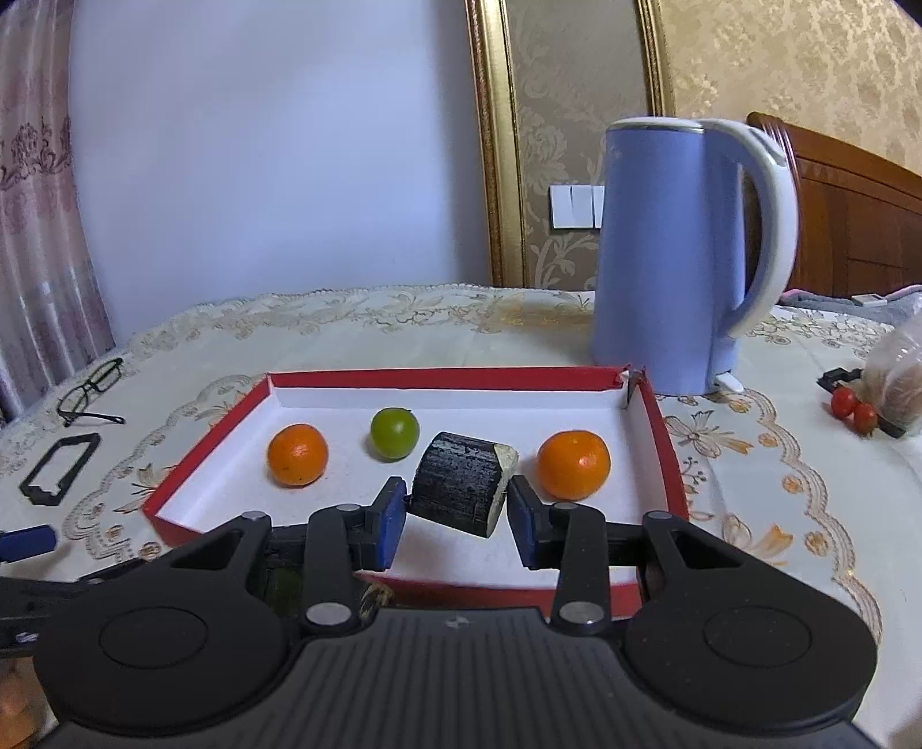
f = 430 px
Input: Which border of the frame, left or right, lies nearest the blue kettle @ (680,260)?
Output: Right
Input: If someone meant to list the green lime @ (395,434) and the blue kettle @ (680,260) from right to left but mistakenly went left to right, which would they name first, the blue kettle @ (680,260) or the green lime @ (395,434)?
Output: The green lime
